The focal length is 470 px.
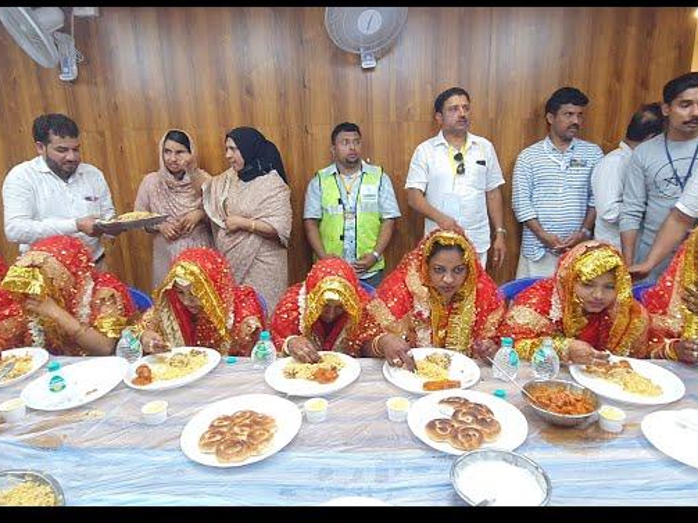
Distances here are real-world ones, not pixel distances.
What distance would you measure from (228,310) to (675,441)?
79.5 inches

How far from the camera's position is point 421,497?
1.33 metres

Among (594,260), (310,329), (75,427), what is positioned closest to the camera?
(75,427)

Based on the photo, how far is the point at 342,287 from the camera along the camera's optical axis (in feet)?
7.52

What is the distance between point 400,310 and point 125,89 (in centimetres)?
354

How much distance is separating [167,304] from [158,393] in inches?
27.0

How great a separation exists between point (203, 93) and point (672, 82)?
376 cm

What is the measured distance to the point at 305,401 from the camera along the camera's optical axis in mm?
1812

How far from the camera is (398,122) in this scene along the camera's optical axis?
4259mm

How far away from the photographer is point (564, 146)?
383 cm

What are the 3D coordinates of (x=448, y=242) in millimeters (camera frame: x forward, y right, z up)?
(2264, 490, 95)

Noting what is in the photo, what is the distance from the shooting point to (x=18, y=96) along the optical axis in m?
4.53

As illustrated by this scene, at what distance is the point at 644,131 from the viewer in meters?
3.78

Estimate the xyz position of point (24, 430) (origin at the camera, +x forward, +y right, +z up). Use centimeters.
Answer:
(172, -116, -61)

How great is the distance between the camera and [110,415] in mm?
1780

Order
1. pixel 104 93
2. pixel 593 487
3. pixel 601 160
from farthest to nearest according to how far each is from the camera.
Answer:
pixel 104 93 > pixel 601 160 > pixel 593 487

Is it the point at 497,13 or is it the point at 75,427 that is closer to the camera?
the point at 75,427

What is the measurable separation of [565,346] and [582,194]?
224 cm

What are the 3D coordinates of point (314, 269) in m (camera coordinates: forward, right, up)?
(2.51, -0.18, -0.04)

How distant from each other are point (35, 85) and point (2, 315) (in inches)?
117

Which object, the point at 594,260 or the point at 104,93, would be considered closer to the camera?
the point at 594,260

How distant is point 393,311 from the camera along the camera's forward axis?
8.08 feet

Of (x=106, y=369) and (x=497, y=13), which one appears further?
(x=497, y=13)
